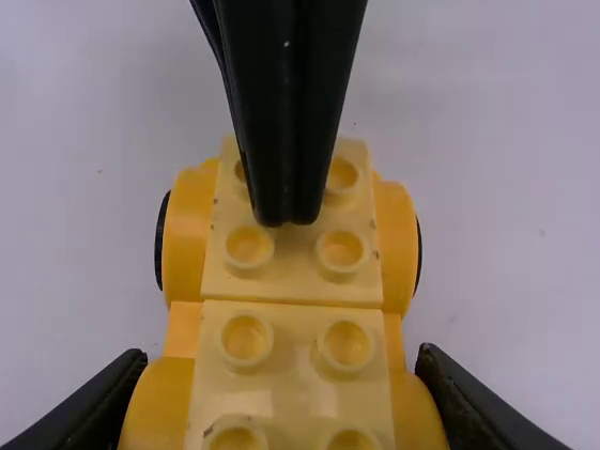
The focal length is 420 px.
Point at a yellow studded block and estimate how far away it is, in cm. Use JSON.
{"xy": [291, 392], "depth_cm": 6.3}
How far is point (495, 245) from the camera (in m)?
0.128
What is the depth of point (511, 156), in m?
0.147
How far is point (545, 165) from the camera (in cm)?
14.6
